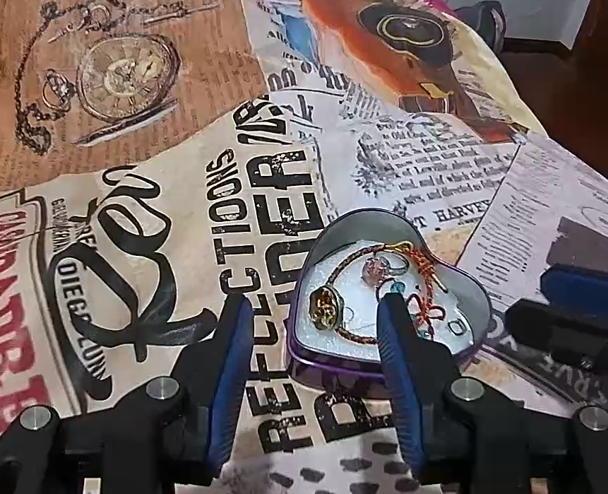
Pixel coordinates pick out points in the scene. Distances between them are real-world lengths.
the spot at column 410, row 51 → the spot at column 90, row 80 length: 17.3 in
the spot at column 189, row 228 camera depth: 9.7 in
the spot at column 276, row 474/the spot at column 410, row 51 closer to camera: The spot at column 276, row 474
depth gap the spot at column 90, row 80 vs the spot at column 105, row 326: 8.0 in
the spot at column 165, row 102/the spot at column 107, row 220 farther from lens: The spot at column 165, row 102
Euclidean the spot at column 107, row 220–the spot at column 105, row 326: 2.9 in
